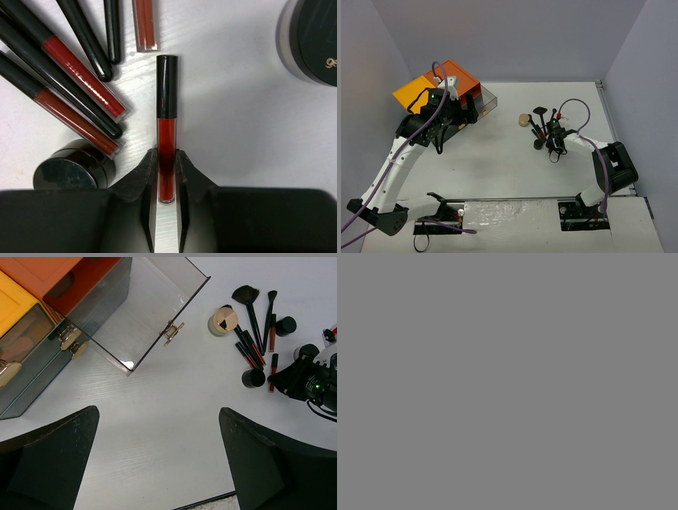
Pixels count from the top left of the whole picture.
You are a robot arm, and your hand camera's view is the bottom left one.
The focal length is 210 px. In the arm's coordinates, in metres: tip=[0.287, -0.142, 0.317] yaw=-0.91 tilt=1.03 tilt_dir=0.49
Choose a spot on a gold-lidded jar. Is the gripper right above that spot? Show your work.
Gold-lidded jar: pixel (223, 320)
Spot straight below the gripper: (126, 412)
Gap right in the image ≈ 0.205 m
Gap up in the image ≈ 0.204 m
Image right, in the arm's axes = (cos(yaw), sin(yaw)) = (cos(-0.91), sin(-0.91)) = (0.614, -0.790)
Image up, in the arm's axes = (-sin(yaw), cos(yaw)) = (0.790, 0.614)
Move = gap right × image right + gap up × image up = 0.205 × (0.614, -0.790) + 0.204 × (0.790, 0.614) = (0.287, -0.037) m
New position = tip + move = (0.287, -0.142) + (0.287, -0.037) = (0.574, -0.179) m
Distance to move = √(0.287² + (-0.037)²) = 0.289 m
Lined up (within 0.02 m)? 0.289 ≥ 0.02, so no
